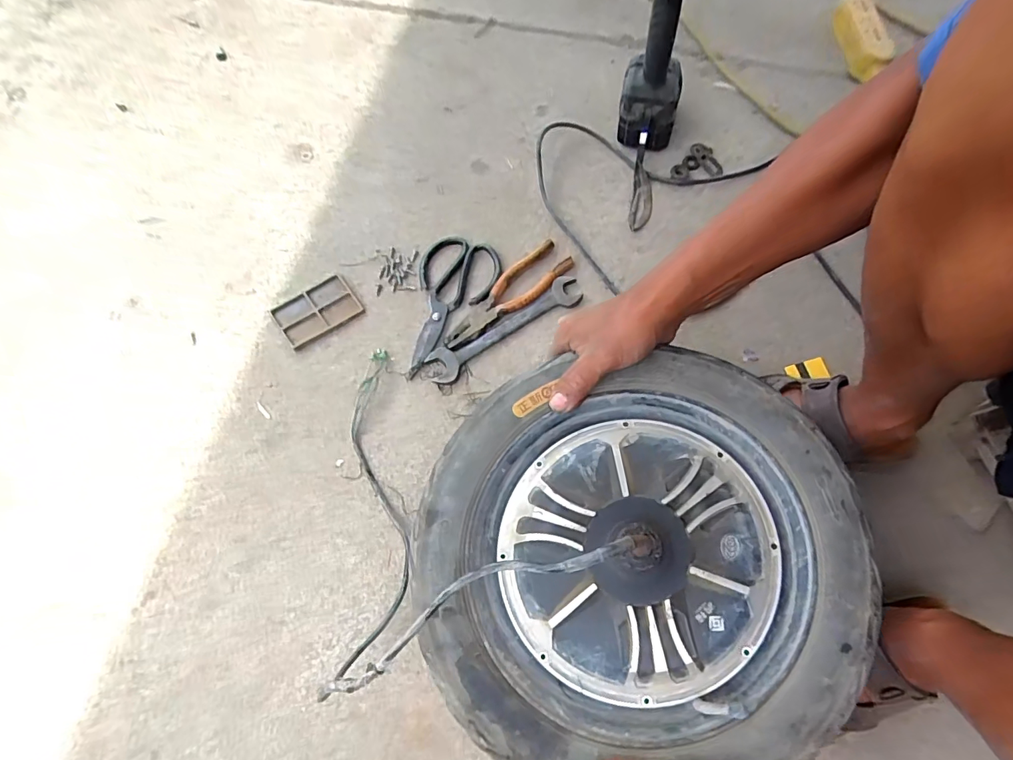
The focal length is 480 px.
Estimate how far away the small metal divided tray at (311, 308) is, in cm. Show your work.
Edges: (281, 331), (353, 290)
Physical span across the line of sight ≈ 10.7 cm
Apparent span = √((353 - 281)² + (331 - 290)²) = 83 px
Depth = focal length · physical span / apparent span = 480 · 10.7 / 83 = 61.9 cm
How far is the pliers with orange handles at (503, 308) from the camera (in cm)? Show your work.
Edges: (445, 343), (555, 247)
Physical span across the line of sight ≈ 18.9 cm
Apparent span = √((555 - 445)² + (343 - 247)²) = 146 px
Depth = focal length · physical span / apparent span = 480 · 18.9 / 146 = 62.1 cm
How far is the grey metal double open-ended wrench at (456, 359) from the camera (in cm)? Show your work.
Edges: (426, 377), (577, 281)
Physical span across the line of sight ≈ 23.0 cm
Apparent span = √((577 - 426)² + (377 - 281)²) = 179 px
Depth = focal length · physical span / apparent span = 480 · 23.0 / 179 = 61.7 cm
